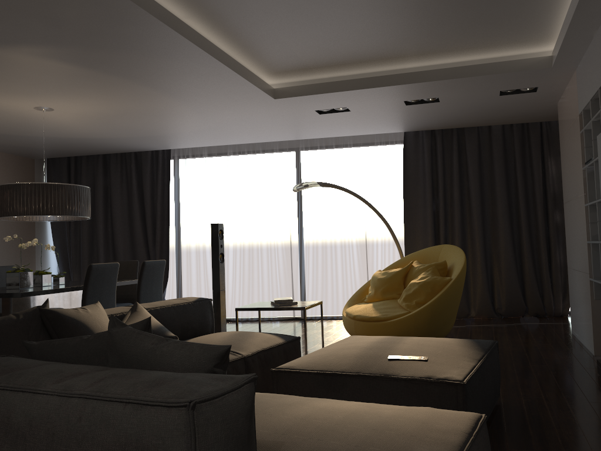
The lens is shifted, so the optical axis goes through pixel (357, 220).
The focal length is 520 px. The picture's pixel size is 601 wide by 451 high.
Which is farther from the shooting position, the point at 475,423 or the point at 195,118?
the point at 195,118

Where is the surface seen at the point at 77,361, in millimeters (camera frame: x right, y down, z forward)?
(-970, 489, 1790)

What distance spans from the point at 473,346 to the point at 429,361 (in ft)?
1.70

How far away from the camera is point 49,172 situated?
25.8 ft

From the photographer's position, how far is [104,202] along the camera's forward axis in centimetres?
769

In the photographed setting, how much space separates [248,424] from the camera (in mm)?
1330

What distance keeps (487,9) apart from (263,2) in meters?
1.59

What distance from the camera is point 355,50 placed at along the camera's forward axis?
14.4 ft

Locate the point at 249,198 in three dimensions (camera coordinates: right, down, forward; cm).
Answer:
(-159, -32, 761)

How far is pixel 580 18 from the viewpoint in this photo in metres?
3.50

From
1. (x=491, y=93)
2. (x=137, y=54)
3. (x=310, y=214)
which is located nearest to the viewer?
(x=137, y=54)

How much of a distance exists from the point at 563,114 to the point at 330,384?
4.01 metres

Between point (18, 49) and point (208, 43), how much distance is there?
130cm

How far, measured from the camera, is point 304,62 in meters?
4.64

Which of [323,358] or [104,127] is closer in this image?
[323,358]

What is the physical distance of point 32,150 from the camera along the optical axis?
22.9 ft

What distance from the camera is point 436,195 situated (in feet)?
22.7

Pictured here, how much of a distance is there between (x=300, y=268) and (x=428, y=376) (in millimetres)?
5053

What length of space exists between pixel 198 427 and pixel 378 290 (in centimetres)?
419

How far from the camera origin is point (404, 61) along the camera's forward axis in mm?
4729

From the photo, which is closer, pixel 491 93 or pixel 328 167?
pixel 491 93

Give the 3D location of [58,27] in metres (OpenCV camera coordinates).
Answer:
(-1.92, -1.24, 3.31)

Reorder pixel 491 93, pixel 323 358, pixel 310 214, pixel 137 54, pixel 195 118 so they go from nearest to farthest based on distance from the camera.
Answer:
pixel 323 358 < pixel 137 54 < pixel 491 93 < pixel 195 118 < pixel 310 214
